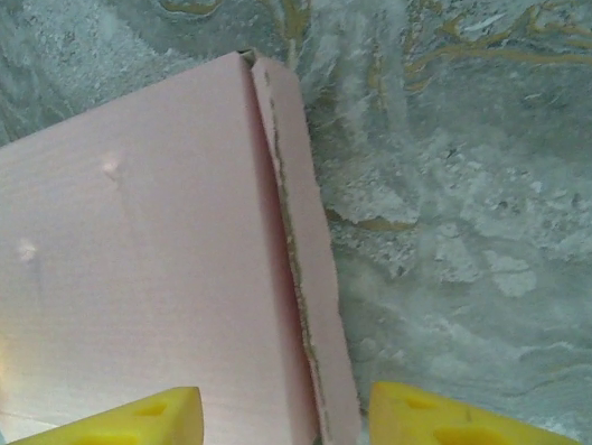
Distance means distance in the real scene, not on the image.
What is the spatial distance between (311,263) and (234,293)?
26 millimetres

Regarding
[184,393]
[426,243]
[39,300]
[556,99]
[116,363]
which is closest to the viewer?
[184,393]

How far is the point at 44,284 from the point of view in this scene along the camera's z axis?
0.190m

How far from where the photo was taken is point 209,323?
0.143 m

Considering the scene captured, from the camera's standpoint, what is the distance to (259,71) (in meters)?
0.131

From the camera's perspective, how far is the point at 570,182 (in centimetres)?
12.8

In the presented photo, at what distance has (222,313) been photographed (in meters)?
0.140

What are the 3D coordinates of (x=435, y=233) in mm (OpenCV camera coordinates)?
(46, 4, 146)

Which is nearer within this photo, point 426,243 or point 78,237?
point 426,243

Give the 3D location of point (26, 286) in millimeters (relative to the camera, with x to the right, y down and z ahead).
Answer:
(-126, 30, 197)

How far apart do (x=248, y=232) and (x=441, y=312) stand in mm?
71

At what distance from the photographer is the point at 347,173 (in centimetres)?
15.8

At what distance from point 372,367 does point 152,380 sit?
82 millimetres

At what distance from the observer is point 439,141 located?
0.142m

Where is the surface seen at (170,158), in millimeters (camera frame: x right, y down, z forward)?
(-42, -21, 147)

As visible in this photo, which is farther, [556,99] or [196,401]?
[556,99]

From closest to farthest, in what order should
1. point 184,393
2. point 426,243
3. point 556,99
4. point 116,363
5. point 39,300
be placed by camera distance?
point 184,393, point 556,99, point 426,243, point 116,363, point 39,300

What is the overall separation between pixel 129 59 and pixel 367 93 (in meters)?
0.114

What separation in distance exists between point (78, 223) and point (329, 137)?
105 millimetres

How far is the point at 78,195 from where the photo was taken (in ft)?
0.563

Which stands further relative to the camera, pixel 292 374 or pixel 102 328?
pixel 102 328

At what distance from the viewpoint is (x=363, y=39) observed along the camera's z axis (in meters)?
0.150
